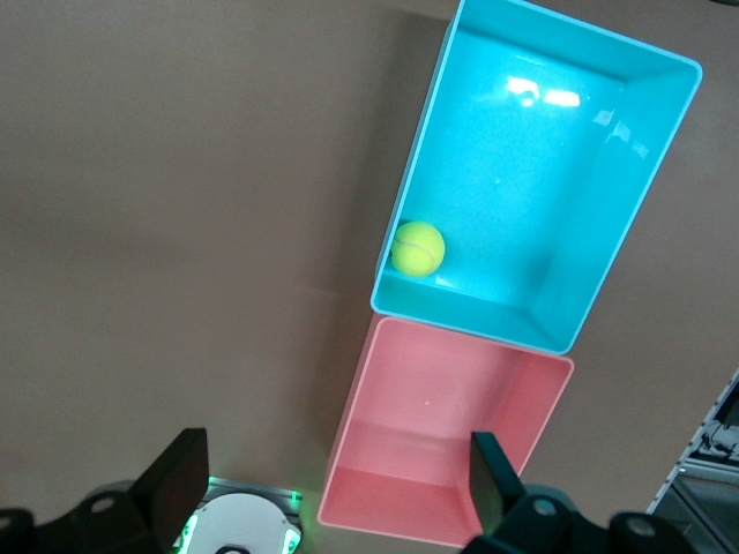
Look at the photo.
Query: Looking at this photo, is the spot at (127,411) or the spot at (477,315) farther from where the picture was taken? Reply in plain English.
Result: It would be the spot at (127,411).
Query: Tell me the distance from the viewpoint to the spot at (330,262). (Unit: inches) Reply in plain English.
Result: 22.5in.
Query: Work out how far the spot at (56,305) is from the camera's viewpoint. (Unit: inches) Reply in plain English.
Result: Depth: 22.7in.
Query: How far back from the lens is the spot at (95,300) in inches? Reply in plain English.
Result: I'd estimate 22.7in.
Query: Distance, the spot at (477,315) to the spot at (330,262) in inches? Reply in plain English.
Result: 7.7in or so.
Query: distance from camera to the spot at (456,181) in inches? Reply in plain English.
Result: I'd estimate 21.4in.
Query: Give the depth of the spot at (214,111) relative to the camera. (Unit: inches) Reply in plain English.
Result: The camera is 19.8in from the spot at (214,111).
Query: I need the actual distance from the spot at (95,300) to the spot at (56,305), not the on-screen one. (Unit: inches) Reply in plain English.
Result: My estimate is 2.0in.
